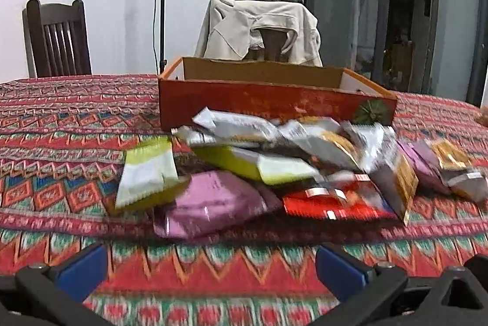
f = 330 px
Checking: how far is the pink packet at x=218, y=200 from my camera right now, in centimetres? 23.9 cm.
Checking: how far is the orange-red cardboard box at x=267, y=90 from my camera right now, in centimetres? 39.3 cm.
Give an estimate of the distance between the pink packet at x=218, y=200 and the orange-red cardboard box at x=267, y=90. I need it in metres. 0.205 m.
